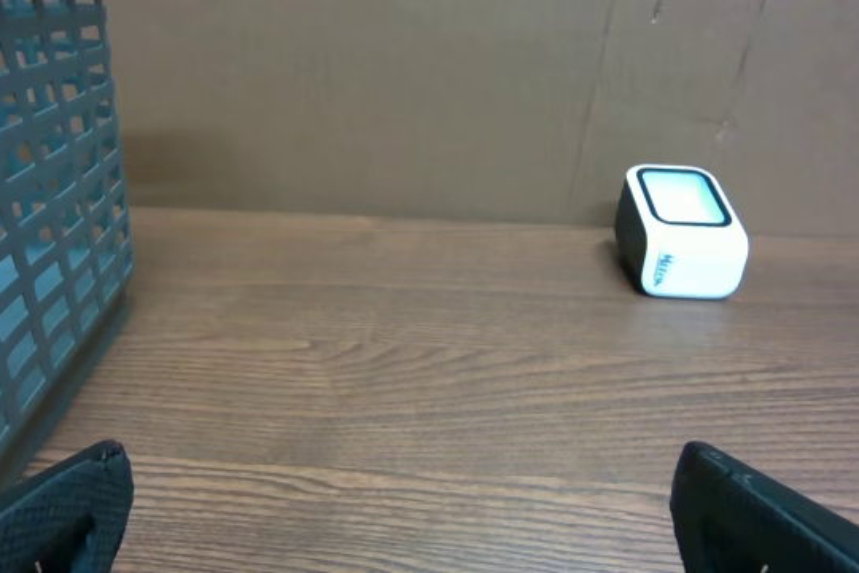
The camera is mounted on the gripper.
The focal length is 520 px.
> Sideways distance, fingertips to the grey basket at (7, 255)?
Left by 187 mm.
> What's the distance from my viewpoint to the grey basket?
Roughly 249 mm.
